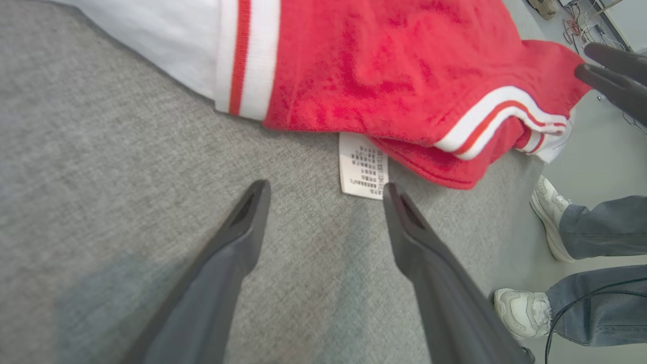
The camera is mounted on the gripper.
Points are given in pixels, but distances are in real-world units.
Based on this photo, what's the distance between pixel [166, 148] and pixel [93, 163]? Tell me briefly. They're about 1.8 cm apart.
Depth of pixel [93, 163] from the viewer? Tell me briefly. Pixel [93, 163] sits about 7.0 cm away.
I'm trying to figure out if pixel [12, 171] or pixel [581, 198] is closer to the camera. Which? Tell me briefly. Pixel [12, 171] is closest.
Need depth of pixel [166, 148] from the camera. Tell me briefly. 8.0 cm or so.
Is pixel [46, 297] in front of pixel [337, 24], as seen from the camera? Yes.
In three-dimensional space, how far apart are pixel [46, 297] and pixel [581, 198]? Tell me briefly. Estimated: 142.7 cm.
From the camera, how far is pixel [221, 303]? Tell me briefly. Close to 6.5 cm.
